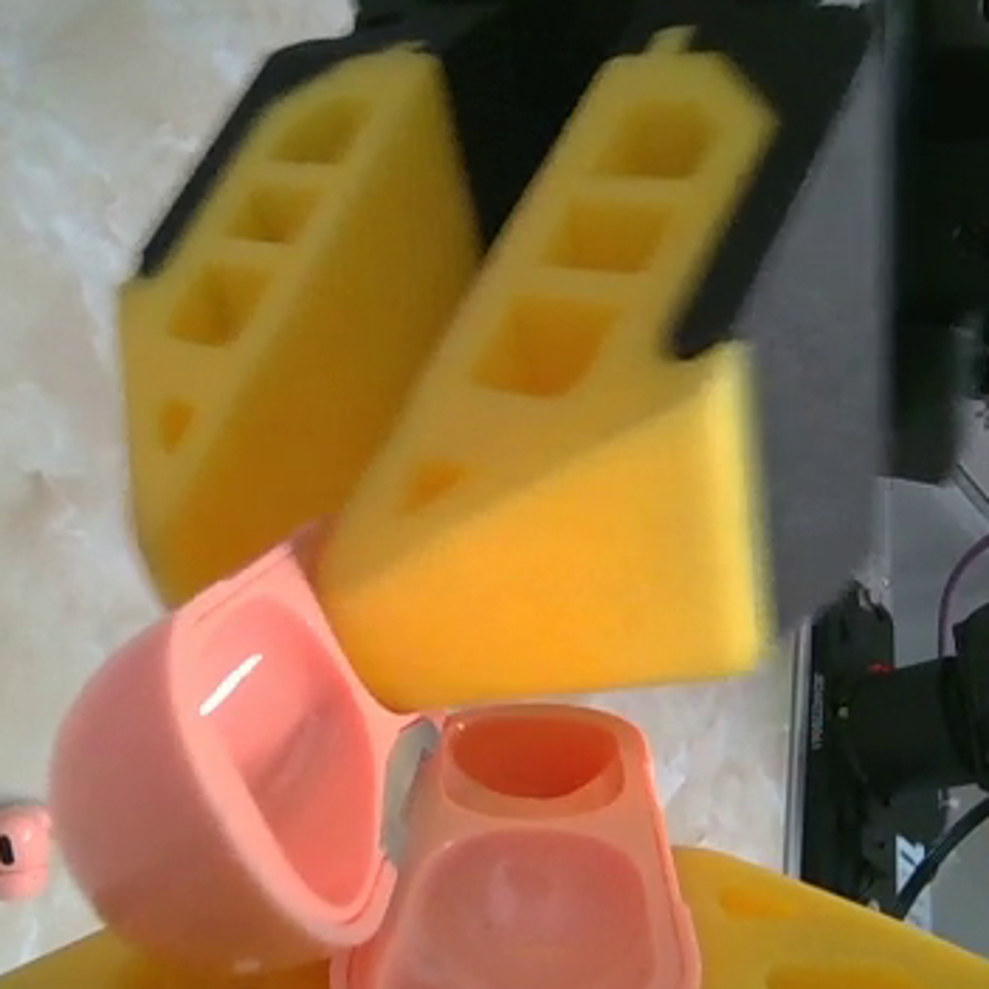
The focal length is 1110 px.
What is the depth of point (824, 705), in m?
0.562
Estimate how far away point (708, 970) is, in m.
0.067
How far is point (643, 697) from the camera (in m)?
0.464
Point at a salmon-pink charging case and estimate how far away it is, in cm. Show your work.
Location: (224, 750)
Endpoints: (135, 641), (349, 945)
Apparent size = sqrt((349 - 135)^2 + (945 - 641)^2) = 372 px
True size ≈ 2.0 cm
Depth = focal length * true size / apparent size = 1110 * 2.0 / 372 = 6.0 cm
